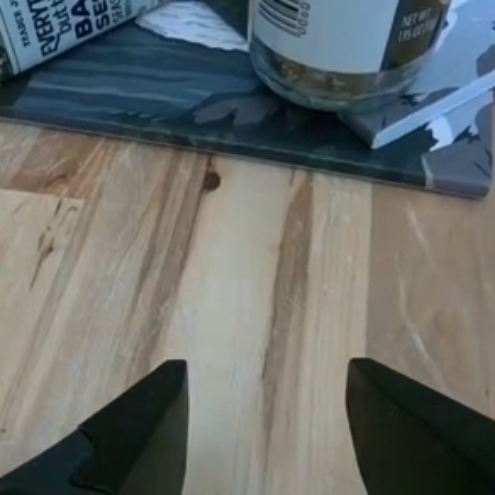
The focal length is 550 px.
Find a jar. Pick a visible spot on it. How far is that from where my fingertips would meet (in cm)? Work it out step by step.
Where the fingertips would meet: at (255, 390), depth ~ 11.0 cm
Jar: at (341, 41), depth ~ 14.6 cm
Forward = object depth - fingertip depth = 14.6 - 11.0 = 3.6 cm
Right of the fingertips ~ 2.6 cm
Down from the fingertips ~ -8.7 cm
Straight-line distance = sqrt(forward**2 + right**2 + down**2) = sqrt(3.6**2 + 2.6**2 + (-8.7)**2) = 9.8 cm
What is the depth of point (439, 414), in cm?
8.0
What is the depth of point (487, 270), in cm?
15.2
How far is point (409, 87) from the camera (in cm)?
16.9
